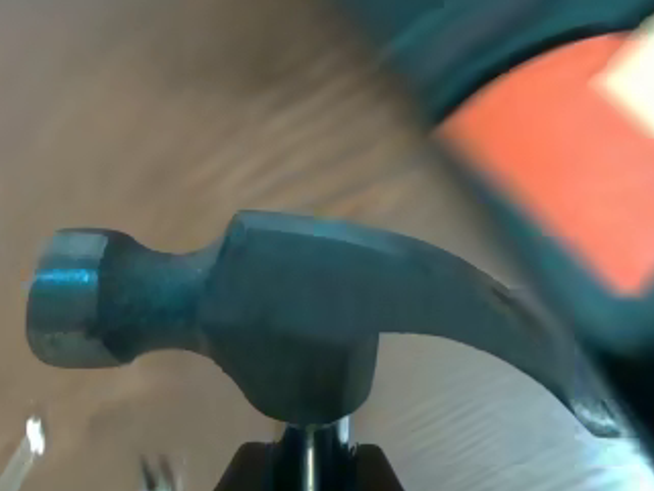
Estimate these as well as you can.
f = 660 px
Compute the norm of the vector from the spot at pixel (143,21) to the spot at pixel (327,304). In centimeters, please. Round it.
28

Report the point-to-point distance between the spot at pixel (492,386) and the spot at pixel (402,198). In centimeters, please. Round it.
9

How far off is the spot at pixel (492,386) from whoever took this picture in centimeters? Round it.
28

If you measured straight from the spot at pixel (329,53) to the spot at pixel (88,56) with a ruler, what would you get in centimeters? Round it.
12

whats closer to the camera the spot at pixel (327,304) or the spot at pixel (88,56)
spot at pixel (327,304)

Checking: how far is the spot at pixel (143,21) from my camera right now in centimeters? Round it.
31

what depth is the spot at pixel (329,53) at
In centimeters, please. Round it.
29

